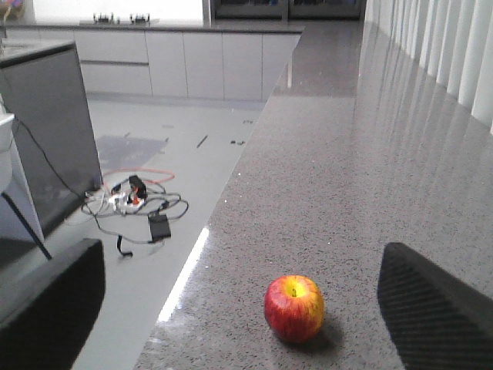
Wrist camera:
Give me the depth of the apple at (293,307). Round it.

It's 43 cm away.

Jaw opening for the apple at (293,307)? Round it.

I'd say 7 cm.

